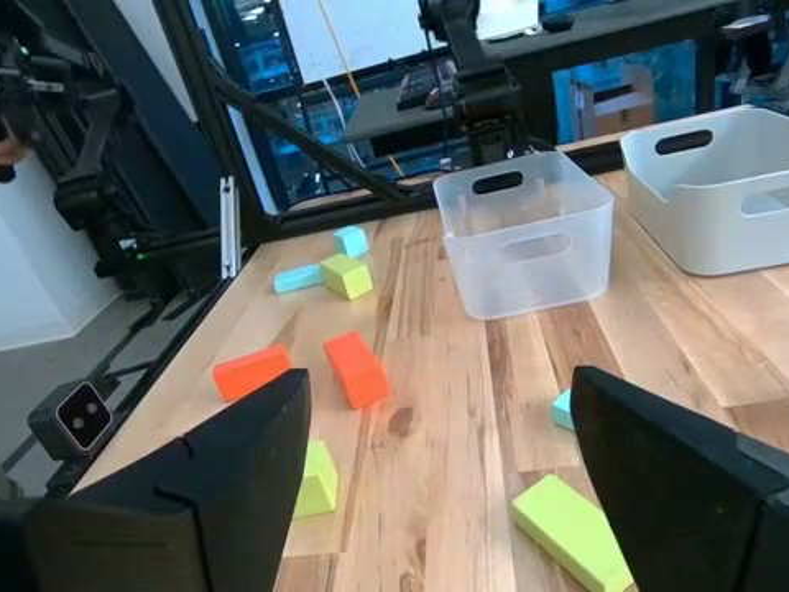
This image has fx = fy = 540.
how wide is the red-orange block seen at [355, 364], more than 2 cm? yes
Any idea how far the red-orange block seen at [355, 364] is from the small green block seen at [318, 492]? around 11.1 cm
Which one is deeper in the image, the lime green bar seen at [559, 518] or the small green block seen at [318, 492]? the small green block
